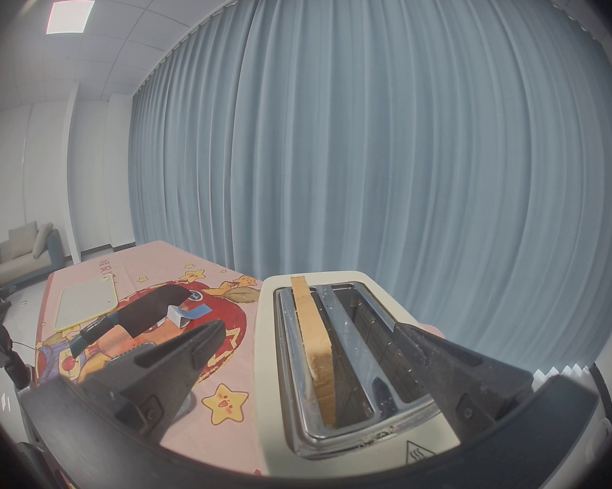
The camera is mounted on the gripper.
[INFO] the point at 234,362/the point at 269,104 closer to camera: the point at 234,362
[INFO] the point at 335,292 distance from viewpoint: 17.8 cm
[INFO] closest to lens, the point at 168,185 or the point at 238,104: the point at 238,104
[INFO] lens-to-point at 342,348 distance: 10.7 cm
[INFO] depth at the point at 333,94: 67.9 cm
